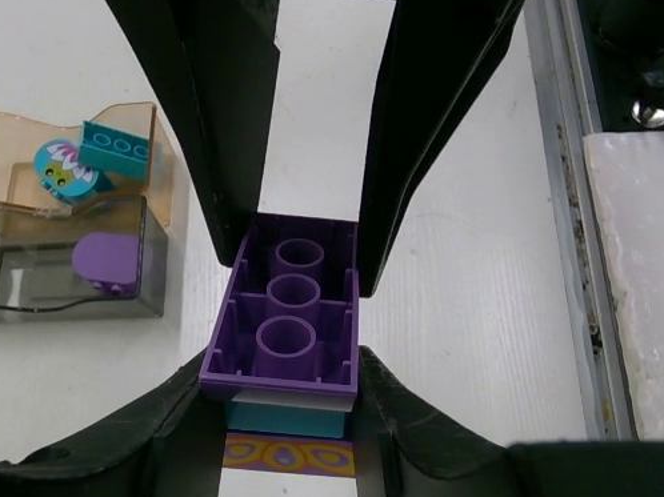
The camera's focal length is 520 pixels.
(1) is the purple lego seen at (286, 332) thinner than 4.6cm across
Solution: yes
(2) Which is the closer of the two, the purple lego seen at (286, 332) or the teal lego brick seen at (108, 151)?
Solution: Pretty sure it's the purple lego.
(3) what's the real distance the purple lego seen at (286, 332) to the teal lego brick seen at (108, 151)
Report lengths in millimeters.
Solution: Looks like 341mm.
